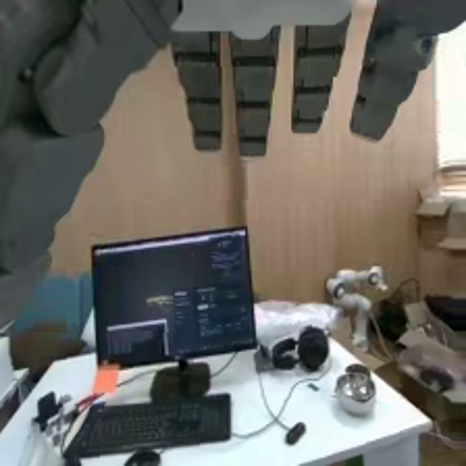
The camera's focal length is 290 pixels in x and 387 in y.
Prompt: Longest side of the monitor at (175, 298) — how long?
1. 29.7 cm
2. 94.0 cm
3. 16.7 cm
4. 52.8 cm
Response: 4. 52.8 cm

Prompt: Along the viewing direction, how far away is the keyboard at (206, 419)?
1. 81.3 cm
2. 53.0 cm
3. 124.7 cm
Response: 1. 81.3 cm

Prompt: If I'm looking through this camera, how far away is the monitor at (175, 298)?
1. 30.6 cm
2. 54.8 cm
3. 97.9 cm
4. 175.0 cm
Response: 3. 97.9 cm

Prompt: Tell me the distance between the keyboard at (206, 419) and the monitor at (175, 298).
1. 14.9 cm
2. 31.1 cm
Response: 2. 31.1 cm

